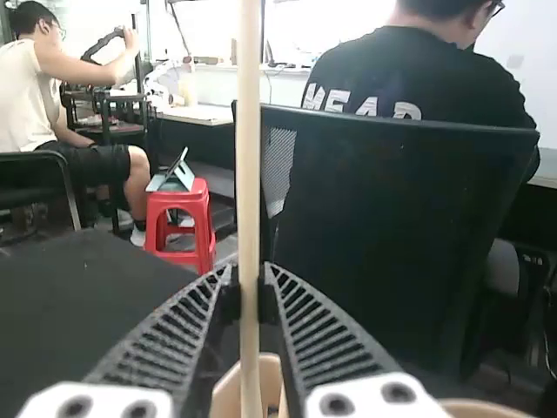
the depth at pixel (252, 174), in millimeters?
117
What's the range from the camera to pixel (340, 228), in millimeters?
620
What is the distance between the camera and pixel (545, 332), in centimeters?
128.4
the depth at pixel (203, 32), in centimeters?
271.6
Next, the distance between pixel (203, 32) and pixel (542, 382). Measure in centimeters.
262.9
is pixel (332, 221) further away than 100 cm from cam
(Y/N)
N
